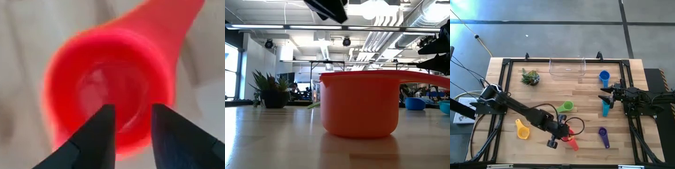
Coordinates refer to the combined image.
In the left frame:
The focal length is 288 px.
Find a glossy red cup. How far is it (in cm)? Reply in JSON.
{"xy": [113, 91], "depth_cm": 21.4}
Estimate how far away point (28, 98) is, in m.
0.236
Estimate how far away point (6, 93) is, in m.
0.237
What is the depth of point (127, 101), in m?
0.212
